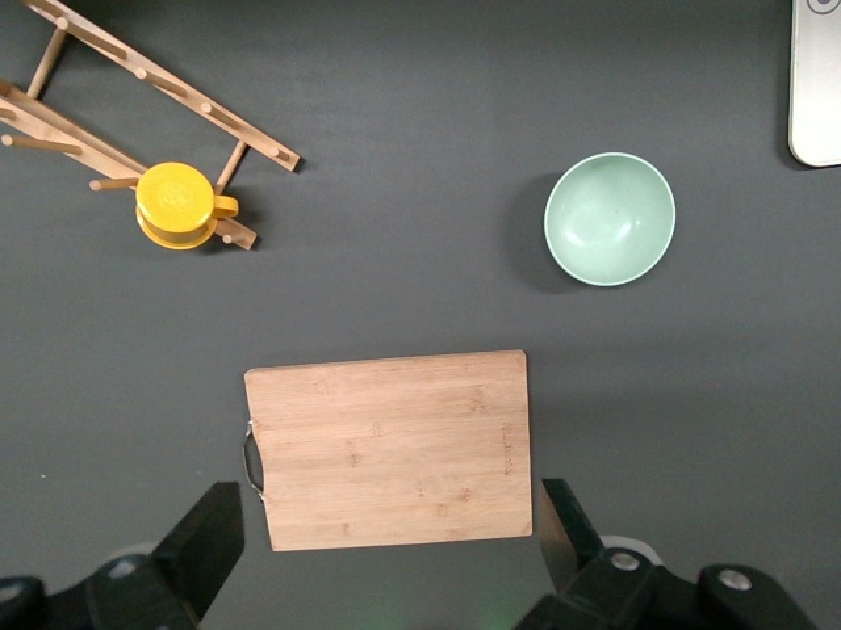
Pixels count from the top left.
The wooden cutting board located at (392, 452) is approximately 32.4 cm in width.
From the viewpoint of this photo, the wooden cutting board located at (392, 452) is 61.6 cm away.
